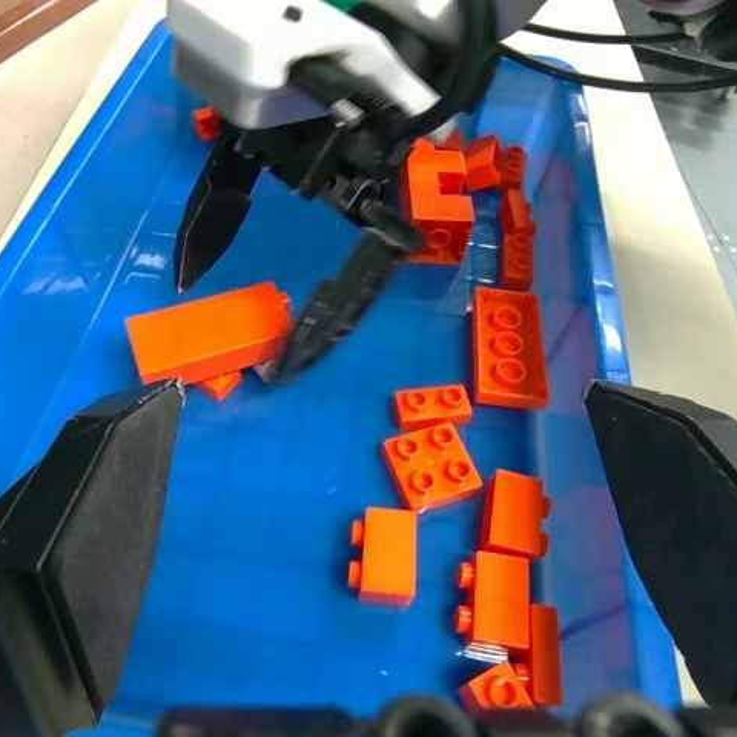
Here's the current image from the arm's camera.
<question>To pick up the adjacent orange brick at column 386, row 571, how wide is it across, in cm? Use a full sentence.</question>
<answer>The breadth of the adjacent orange brick at column 386, row 571 is about 1.8 centimeters.</answer>
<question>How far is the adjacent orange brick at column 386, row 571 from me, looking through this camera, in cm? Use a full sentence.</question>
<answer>The estimated depth of the adjacent orange brick at column 386, row 571 from the camera is 20.0 centimeters.</answer>
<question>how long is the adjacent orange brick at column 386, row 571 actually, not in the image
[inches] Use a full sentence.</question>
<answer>Lengthwise, the adjacent orange brick at column 386, row 571 comes in at around 1.2 inches.</answer>
